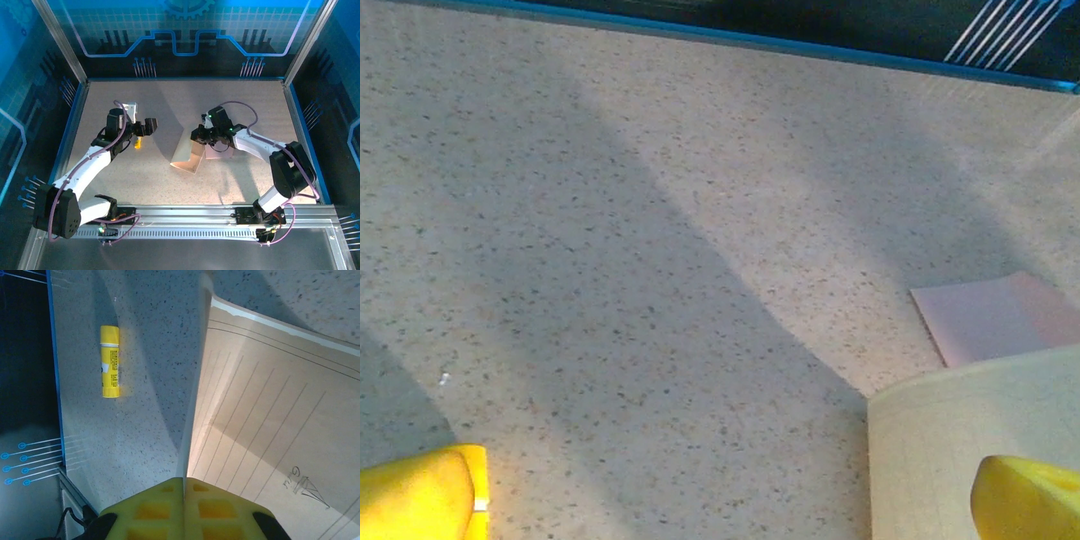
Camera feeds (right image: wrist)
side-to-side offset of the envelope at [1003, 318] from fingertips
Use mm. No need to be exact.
Right by 230 millimeters
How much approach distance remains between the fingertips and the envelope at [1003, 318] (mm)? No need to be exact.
Roughly 290 millimeters
